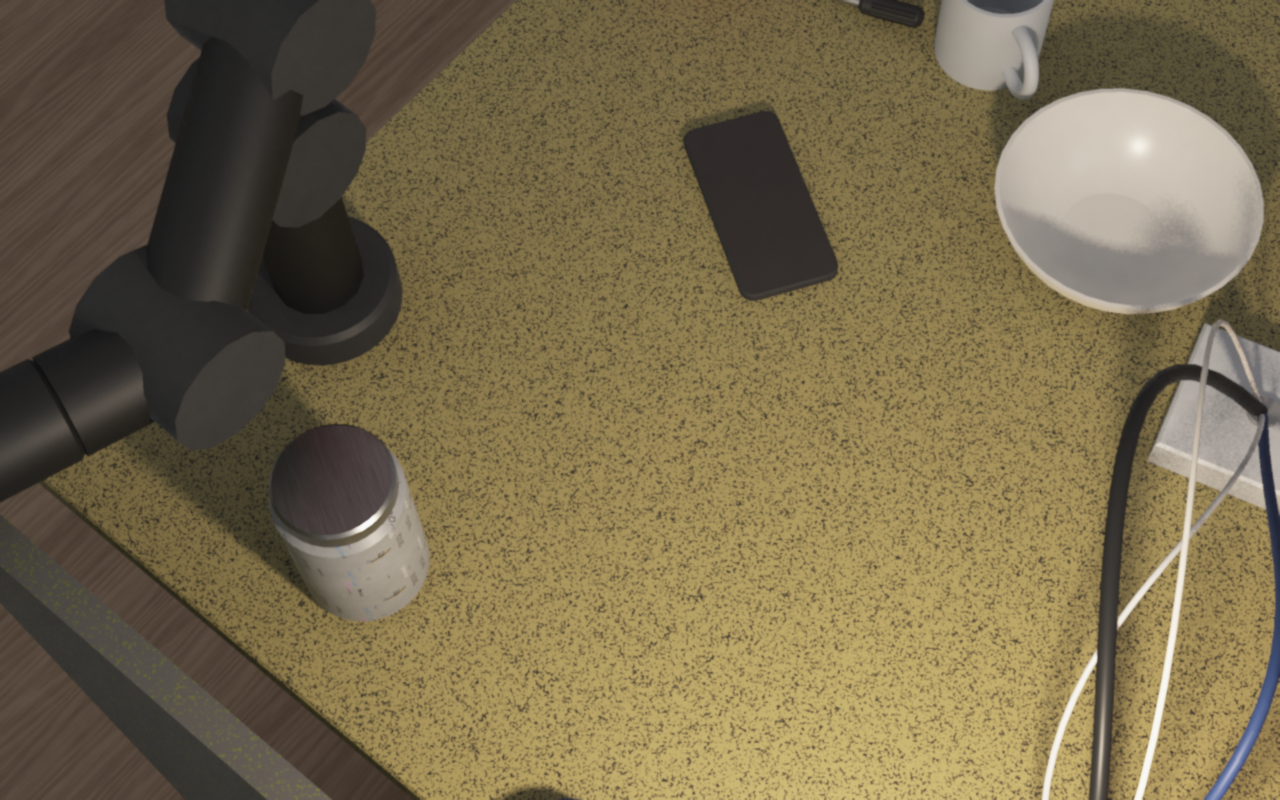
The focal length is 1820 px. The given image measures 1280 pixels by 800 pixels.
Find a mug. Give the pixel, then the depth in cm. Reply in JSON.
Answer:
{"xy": [993, 43], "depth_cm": 126.2}

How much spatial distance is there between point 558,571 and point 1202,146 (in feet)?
1.71

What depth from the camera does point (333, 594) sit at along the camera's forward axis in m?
1.09

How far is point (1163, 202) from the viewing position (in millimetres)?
1253

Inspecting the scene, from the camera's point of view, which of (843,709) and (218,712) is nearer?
(218,712)

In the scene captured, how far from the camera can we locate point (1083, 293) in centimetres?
121.4

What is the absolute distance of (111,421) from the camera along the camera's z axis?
0.96 meters

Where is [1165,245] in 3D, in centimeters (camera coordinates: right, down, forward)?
(35.8, -10.5, 123.9)

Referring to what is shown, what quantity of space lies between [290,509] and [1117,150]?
0.62 meters

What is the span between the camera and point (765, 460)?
1.18m

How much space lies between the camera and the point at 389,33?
2.44m

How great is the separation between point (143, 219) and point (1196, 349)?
4.992ft

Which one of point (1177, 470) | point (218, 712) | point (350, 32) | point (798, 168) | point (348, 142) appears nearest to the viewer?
point (218, 712)

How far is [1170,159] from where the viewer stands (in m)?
1.25

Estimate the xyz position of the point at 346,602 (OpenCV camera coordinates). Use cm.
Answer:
(-17.8, 12.3, 110.1)

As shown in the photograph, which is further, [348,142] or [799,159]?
[799,159]

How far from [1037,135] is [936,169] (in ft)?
0.25

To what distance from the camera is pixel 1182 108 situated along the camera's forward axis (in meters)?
1.23

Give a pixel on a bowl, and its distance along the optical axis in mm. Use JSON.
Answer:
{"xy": [1128, 200], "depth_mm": 1257}
